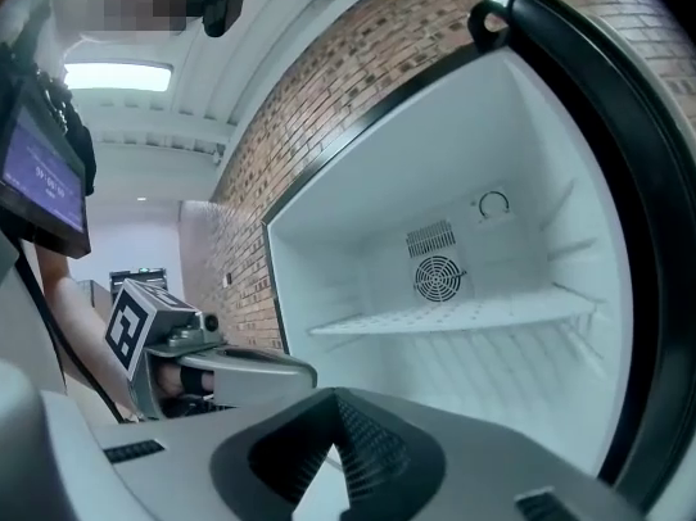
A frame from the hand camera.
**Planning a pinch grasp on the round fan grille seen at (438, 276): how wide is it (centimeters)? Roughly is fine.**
8

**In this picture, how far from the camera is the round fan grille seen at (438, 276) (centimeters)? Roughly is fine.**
32

